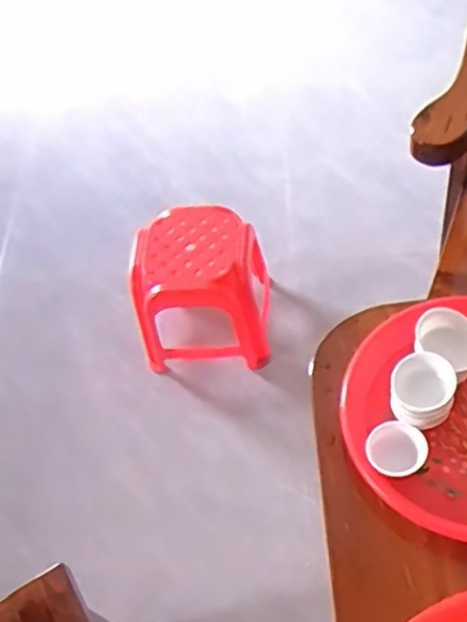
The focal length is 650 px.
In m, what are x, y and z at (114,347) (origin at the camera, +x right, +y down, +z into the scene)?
(-0.297, 0.099, 1.677)

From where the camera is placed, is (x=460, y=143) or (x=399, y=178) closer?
(x=460, y=143)

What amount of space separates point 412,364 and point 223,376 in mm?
1030

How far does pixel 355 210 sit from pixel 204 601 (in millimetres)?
1074

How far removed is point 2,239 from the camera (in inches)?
88.50

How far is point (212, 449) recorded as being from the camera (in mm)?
1375

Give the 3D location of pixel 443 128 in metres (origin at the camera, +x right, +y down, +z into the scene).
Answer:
(0.315, -0.268, 0.988)

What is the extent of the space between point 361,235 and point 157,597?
1.063 m

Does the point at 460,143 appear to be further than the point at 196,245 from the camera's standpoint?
No

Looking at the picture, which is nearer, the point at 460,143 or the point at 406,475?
the point at 406,475

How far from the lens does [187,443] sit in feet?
4.605

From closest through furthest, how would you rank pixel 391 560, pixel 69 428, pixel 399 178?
pixel 391 560 < pixel 69 428 < pixel 399 178

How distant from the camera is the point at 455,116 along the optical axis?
3.239 feet

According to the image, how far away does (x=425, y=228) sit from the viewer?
1.875 meters

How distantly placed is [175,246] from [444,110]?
2.187ft

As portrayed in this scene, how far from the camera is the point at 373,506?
55.8cm

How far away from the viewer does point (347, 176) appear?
1.948 m

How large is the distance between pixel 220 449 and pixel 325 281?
61.5 centimetres

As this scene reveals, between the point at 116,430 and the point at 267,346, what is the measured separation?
45.4 centimetres

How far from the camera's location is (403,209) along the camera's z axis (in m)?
1.885

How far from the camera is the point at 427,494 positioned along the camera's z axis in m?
0.556

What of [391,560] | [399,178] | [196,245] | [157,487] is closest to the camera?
[391,560]

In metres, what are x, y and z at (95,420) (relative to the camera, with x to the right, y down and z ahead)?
(-0.360, 0.294, 1.721)
